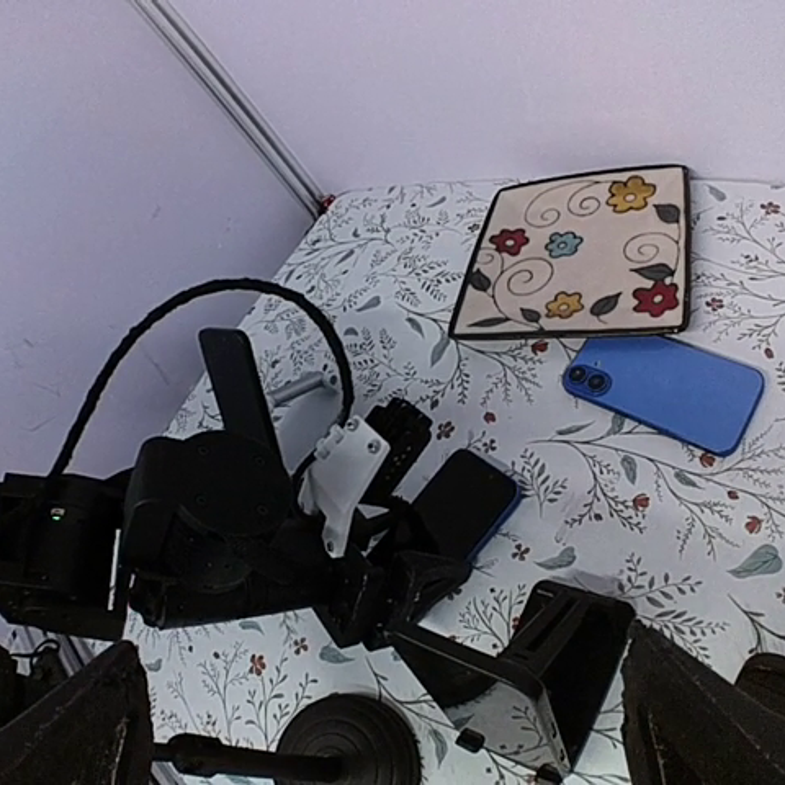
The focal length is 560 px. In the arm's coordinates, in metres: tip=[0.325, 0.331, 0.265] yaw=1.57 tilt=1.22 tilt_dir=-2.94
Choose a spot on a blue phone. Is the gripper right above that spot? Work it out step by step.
Blue phone: pixel (682, 391)
Spot straight below the gripper: (612, 734)
Error right in the picture ≈ 0.102 m
Error up in the picture ≈ 0.206 m
Picture right, in the arm's axes = (cos(yaw), sin(yaw)) = (cos(1.57), sin(1.57)) = (0.001, 1.000)
Picture up, in the arm's axes = (-sin(yaw), cos(yaw)) = (-1.000, 0.001)
Move = error right × picture right + error up × picture up = 0.102 × (0.001, 1.000) + 0.206 × (-1.000, 0.001) = (-0.206, 0.102) m
New position = tip + move = (0.325, 0.331) + (-0.206, 0.102) = (0.119, 0.433) m
Length of the move = √((-0.206)² + 0.102²) = 0.230 m
Lined up (within 0.02 m)? 0.230 ≥ 0.02, so no
